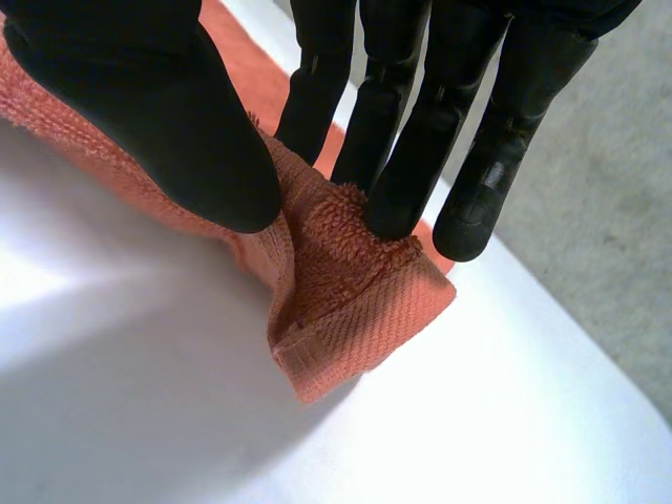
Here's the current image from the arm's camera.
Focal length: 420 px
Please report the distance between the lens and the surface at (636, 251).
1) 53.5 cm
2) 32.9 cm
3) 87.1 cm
1
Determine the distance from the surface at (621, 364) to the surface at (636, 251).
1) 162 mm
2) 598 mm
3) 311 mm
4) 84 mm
1
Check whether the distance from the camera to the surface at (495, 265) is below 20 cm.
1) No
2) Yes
1
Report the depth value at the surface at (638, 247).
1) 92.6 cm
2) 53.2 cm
2
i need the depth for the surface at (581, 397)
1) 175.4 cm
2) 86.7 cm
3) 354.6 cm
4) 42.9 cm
4
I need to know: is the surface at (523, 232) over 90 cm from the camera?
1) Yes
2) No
2
